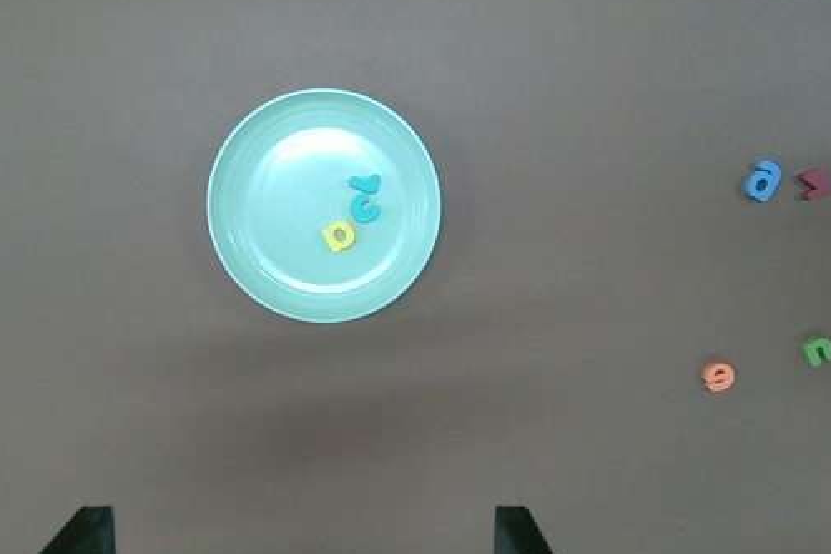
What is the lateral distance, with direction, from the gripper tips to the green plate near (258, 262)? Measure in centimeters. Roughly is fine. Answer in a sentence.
The left/right gap between the gripper fingers and the green plate near (258, 262) measures 7 cm to the left.
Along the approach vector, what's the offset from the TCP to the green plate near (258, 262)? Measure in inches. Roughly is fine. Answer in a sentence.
Ignoring sideways offset, the green plate near (258, 262) is ahead of the fingertips along the gripper's axis by 16 in.
